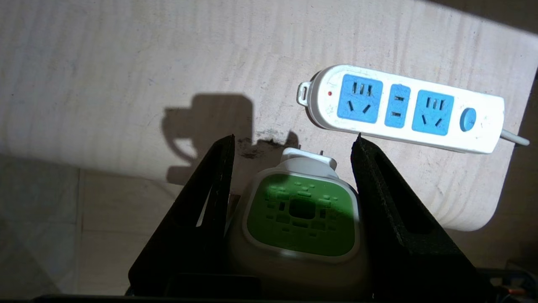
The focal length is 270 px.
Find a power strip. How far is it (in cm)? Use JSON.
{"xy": [361, 100], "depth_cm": 21.9}
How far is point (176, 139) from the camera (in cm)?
22.9
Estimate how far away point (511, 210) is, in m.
1.163
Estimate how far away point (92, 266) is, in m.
0.956
